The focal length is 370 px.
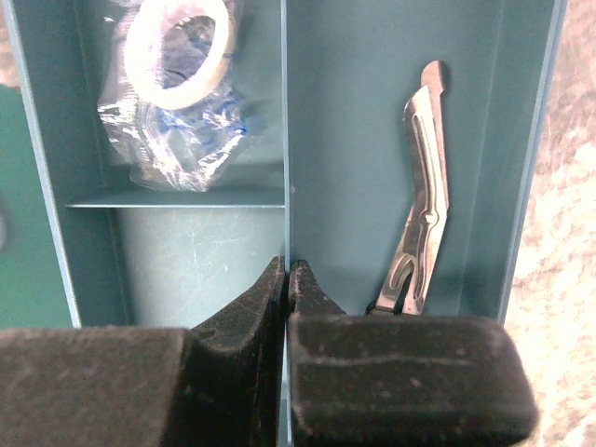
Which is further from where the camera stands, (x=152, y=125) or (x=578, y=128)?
(x=578, y=128)

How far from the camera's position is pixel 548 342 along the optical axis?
29.2cm

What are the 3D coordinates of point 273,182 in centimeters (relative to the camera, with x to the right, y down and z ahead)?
(-1.3, -1.6, 15.6)

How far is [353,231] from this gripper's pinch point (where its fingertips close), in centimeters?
2.6

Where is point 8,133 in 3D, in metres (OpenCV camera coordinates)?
(-0.162, -0.048, 0.198)

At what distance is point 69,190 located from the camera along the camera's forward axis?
0.442 feet

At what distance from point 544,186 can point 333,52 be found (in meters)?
0.226

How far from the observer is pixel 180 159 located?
0.139 m

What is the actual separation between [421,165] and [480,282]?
0.053 m

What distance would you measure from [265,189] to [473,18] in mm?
101

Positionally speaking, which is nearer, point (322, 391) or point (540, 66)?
point (322, 391)

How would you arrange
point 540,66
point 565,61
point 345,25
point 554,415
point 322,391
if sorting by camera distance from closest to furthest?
1. point 322,391
2. point 540,66
3. point 345,25
4. point 565,61
5. point 554,415

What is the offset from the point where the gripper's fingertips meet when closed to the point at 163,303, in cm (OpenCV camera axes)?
(-6.2, 2.1, 1.7)

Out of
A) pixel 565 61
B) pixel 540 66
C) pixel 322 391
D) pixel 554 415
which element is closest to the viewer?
pixel 322 391

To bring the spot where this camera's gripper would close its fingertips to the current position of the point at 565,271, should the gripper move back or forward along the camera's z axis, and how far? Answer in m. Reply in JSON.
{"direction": "forward", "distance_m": 0.134}

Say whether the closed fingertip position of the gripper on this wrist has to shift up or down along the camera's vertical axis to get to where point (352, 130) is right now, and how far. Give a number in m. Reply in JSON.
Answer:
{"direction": "up", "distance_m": 0.051}

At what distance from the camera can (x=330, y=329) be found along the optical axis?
34 mm

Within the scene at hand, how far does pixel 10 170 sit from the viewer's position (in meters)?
0.201

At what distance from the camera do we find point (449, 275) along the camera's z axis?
15.8cm

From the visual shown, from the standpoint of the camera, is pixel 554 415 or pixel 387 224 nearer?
pixel 387 224

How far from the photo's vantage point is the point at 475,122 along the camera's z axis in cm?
13.7

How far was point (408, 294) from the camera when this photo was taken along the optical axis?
6.08 inches

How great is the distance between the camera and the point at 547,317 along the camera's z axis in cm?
28.9

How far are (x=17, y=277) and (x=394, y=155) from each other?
222mm

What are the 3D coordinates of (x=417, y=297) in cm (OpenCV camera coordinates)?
(4.7, 3.2, 15.4)

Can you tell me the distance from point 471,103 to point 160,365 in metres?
0.139

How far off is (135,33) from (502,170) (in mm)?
138
